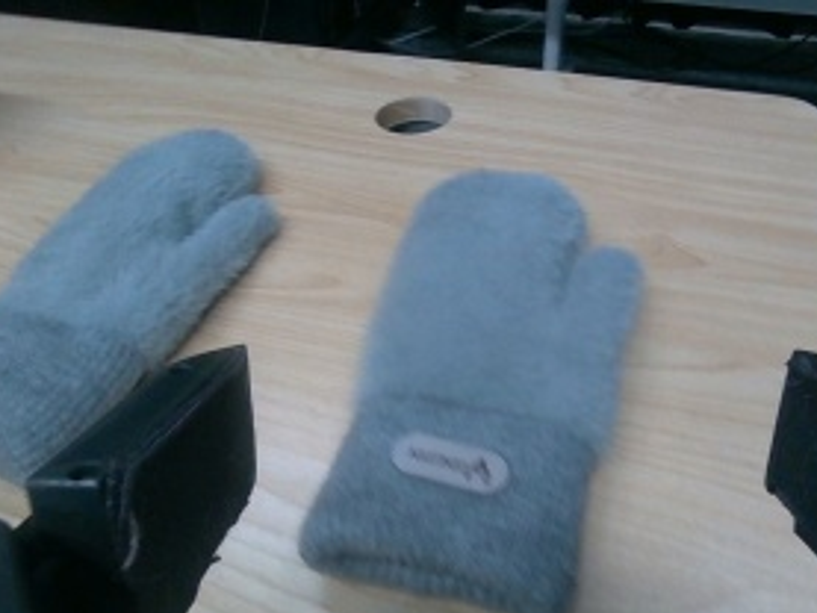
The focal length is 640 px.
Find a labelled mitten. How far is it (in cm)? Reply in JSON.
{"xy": [485, 384], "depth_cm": 22.5}
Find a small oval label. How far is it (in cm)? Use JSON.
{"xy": [449, 467], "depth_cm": 20.0}
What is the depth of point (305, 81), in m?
0.463
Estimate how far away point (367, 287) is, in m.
0.306
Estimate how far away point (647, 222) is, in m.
0.332
